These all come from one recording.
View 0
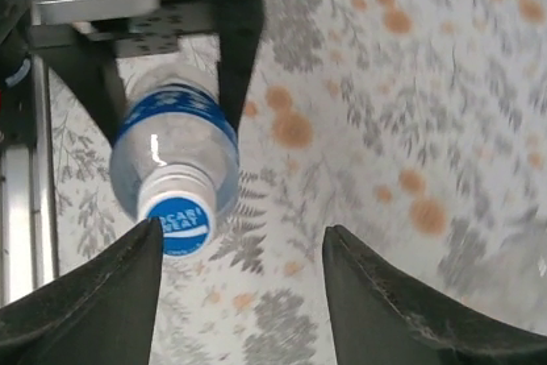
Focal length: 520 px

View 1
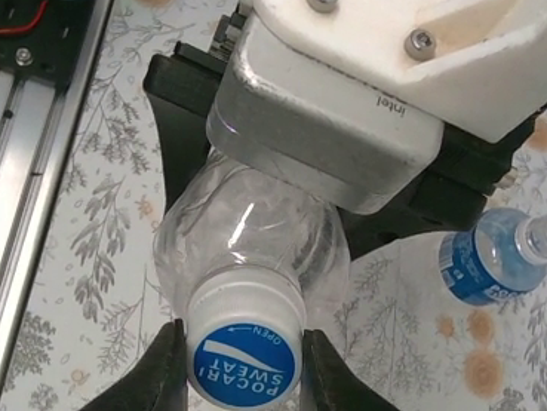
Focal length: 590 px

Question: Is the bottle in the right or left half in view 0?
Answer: left

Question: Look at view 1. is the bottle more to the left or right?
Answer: right

